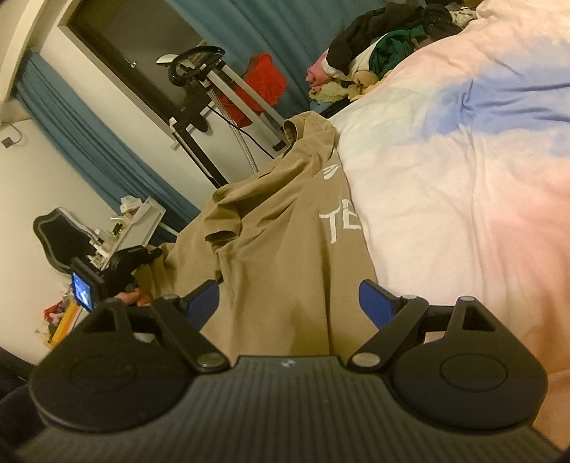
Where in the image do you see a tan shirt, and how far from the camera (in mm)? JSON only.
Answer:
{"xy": [285, 228], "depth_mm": 310}

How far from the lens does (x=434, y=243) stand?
18.1 cm

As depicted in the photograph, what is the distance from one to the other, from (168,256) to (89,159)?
2115 millimetres

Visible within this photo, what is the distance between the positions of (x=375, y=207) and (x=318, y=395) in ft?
0.73

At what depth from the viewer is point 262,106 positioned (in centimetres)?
106.0

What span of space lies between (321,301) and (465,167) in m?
0.18

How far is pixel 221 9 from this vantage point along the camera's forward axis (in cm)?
124.3

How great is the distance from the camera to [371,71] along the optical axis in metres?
0.87

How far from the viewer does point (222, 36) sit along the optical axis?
4.389 ft

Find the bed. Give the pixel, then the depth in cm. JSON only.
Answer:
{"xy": [463, 199], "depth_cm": 18.4}

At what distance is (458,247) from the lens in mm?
164

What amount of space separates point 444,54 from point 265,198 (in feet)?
1.28

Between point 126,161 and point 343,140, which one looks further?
point 126,161

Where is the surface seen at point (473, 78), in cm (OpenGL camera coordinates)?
(24.7, 19.4, -24.9)

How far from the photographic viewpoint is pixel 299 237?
0.27 metres

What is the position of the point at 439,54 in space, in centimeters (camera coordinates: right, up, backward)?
(25.8, 29.1, -33.0)

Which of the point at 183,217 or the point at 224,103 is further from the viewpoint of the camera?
the point at 183,217

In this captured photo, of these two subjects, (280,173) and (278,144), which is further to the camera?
(278,144)

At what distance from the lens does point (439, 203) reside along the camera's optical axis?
200 mm
